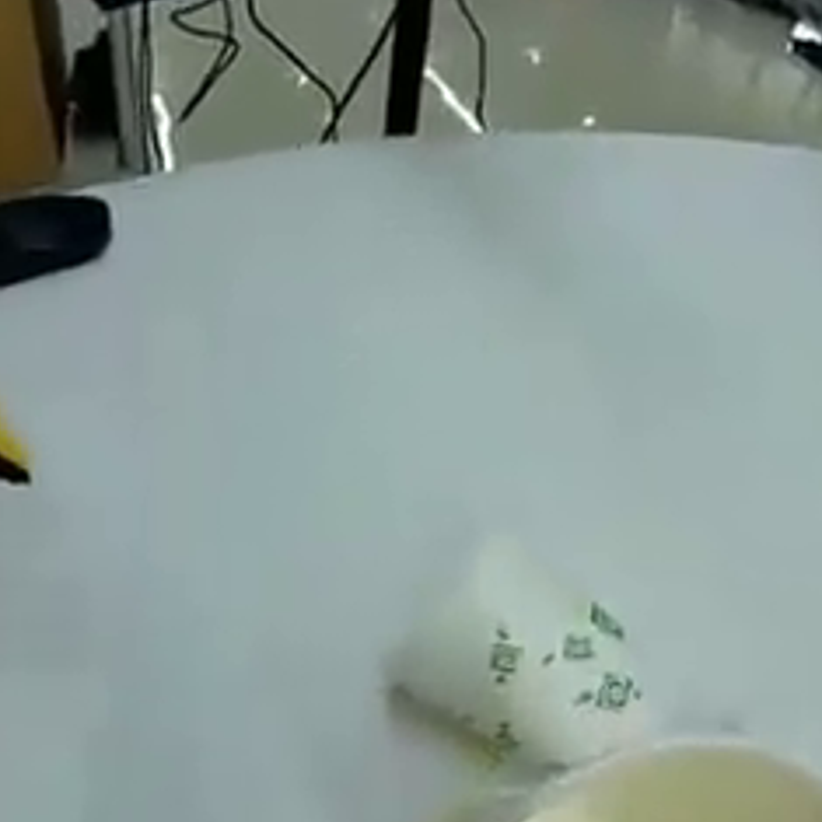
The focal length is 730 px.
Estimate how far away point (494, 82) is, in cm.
207.1
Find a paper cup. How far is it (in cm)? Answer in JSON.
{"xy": [519, 655], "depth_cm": 22.1}
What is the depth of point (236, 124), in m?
1.76
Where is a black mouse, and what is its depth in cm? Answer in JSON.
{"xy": [19, 239], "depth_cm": 36.2}
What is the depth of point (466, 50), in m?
2.20
